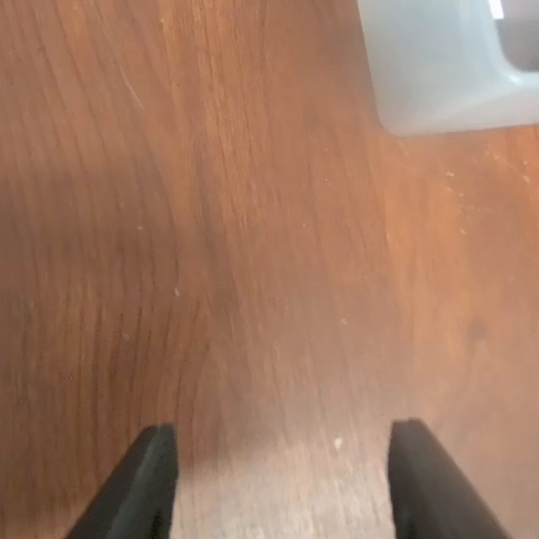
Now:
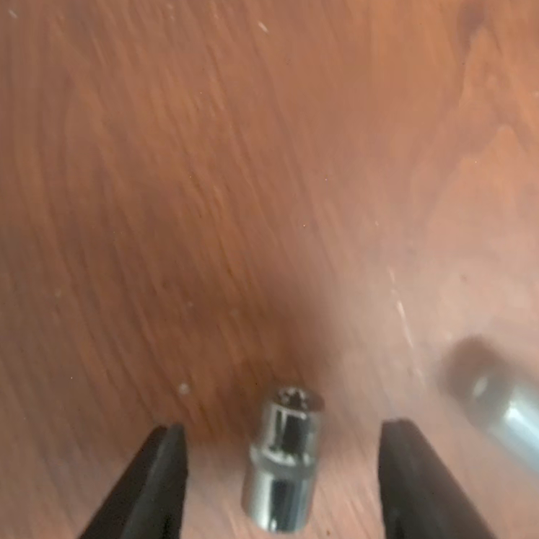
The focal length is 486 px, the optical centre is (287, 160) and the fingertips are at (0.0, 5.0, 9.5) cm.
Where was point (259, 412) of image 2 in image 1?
out of view
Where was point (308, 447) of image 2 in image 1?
out of view
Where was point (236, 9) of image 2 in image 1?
[328, 306]
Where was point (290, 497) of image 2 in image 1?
out of view
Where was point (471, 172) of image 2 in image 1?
[474, 443]
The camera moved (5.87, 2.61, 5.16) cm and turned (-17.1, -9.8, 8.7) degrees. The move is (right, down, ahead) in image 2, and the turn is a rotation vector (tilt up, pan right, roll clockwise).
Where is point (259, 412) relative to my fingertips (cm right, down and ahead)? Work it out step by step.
Match in image 1: out of view, so can't triangulate
Estimated depth: about 12.3 cm
Right of the camera: about -0.7 cm
Down from the camera: about 6.0 cm
From the fingertips = (right, down, depth) - fingertips = (-0.7, 6.0, 12.3) - (0.0, 5.0, 9.5) = (-0.7, 1.0, 2.8) cm
Would the fingertips close on that exact spot? no
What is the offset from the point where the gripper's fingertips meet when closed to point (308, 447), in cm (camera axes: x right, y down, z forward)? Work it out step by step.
Match in image 1: out of view, so can't triangulate
Estimated depth: about 11.3 cm
Right of the camera: about 0.5 cm
Down from the camera: about 6.3 cm
From the fingertips = (right, down, depth) - fingertips = (0.5, 6.3, 11.3) - (0.0, 5.0, 9.5) = (0.5, 1.3, 1.8) cm
Would the fingertips close on that exact spot? no
